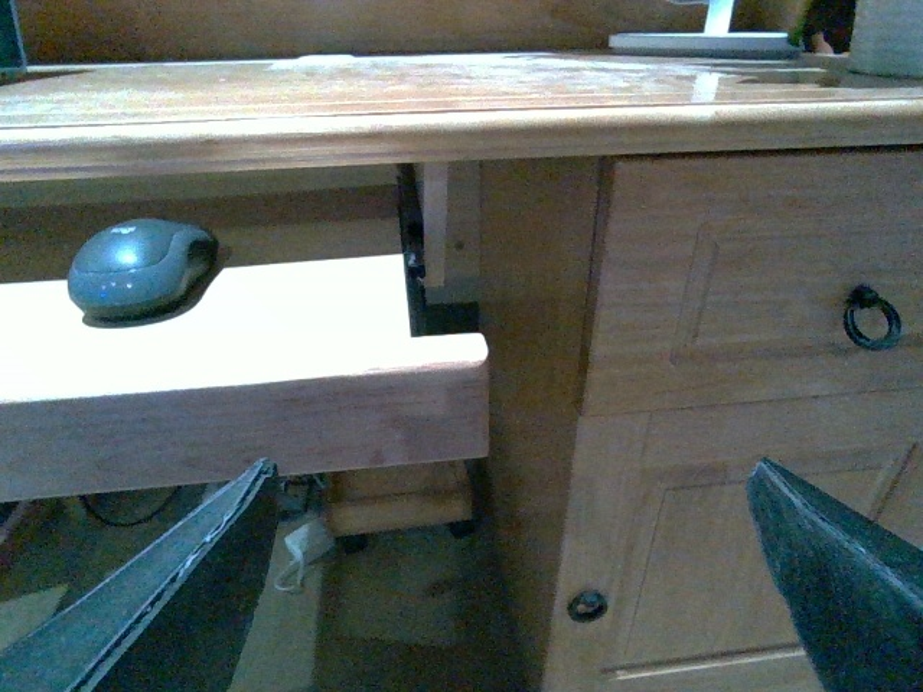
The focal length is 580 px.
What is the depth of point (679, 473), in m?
0.488
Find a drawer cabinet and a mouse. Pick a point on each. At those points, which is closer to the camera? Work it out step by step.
Drawer cabinet: at (736, 289), depth ≈ 39.1 cm
Mouse: at (137, 268), depth ≈ 26.2 cm
Compare the depths: 26.2 < 39.1
Answer: mouse
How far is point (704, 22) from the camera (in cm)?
77.7
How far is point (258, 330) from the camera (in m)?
0.257
